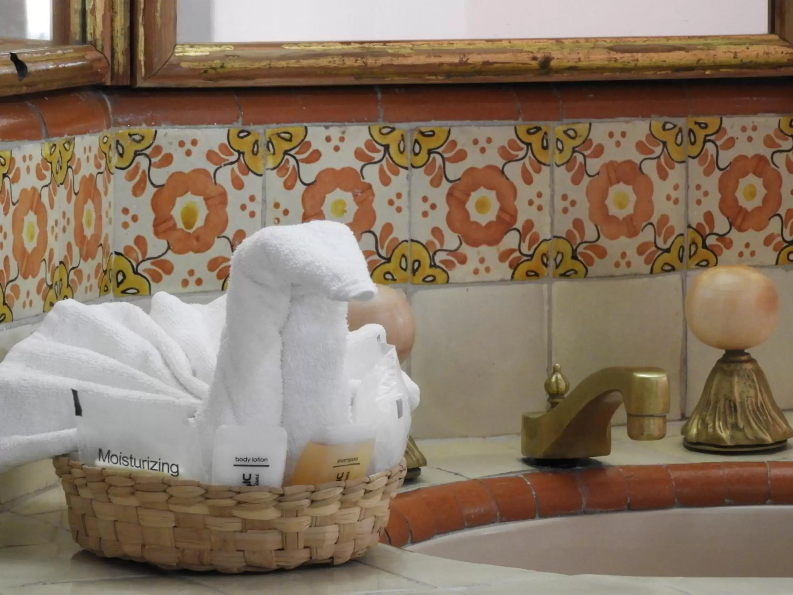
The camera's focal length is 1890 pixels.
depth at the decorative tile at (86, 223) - 134 centimeters
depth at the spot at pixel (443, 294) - 145 centimeters
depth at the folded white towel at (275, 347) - 112 centimeters
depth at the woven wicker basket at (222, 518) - 111 centimeters
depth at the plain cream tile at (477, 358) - 147 centimeters
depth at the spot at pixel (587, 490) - 140 centimeters
